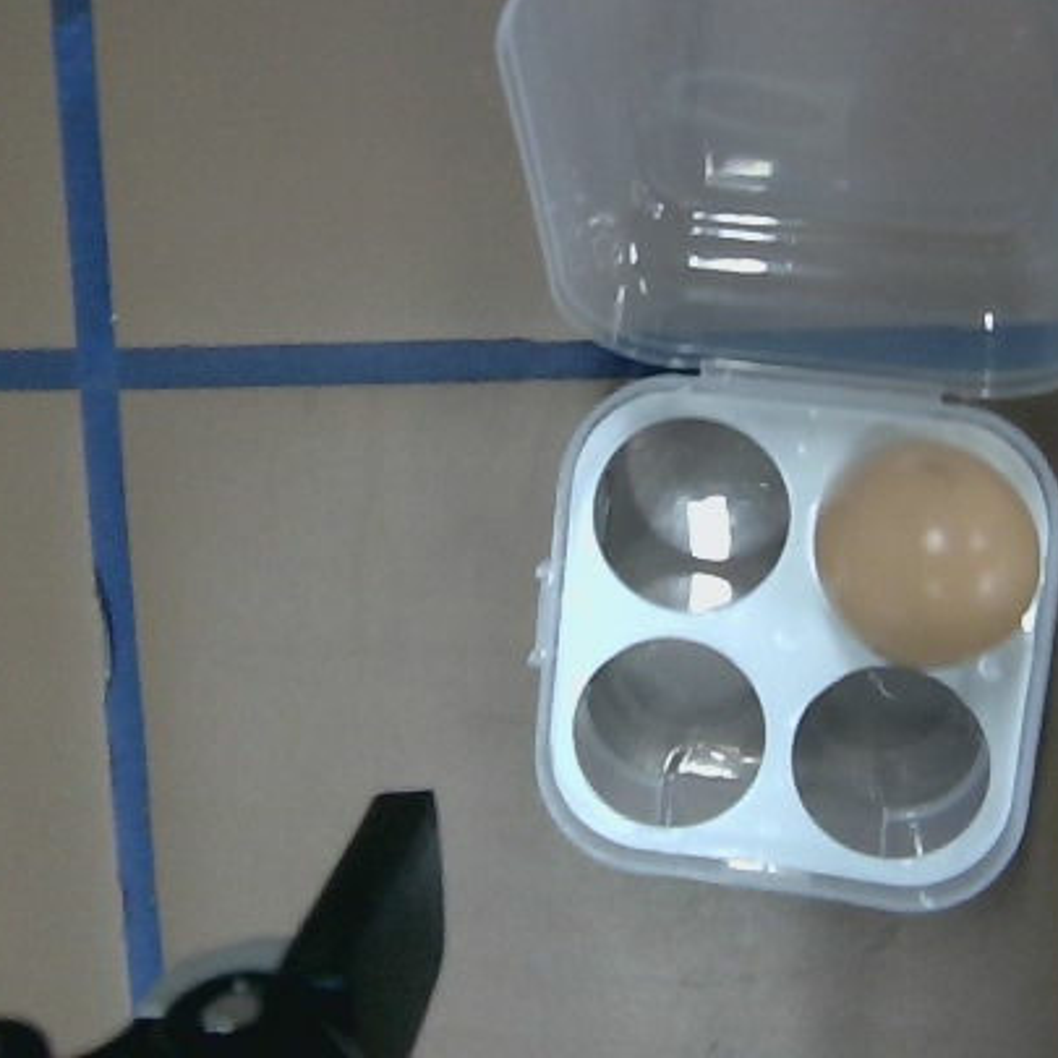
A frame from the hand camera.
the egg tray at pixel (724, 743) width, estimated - 10.3 centimeters
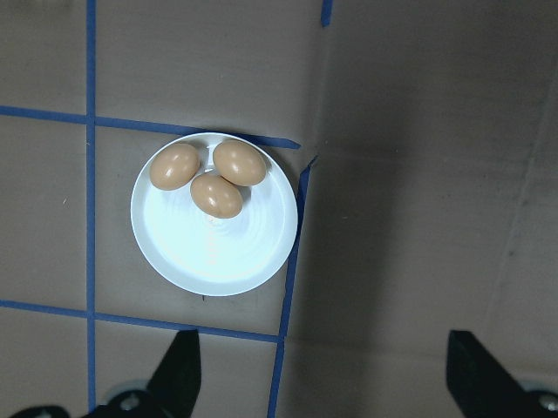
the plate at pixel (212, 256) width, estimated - 18.3 centimeters
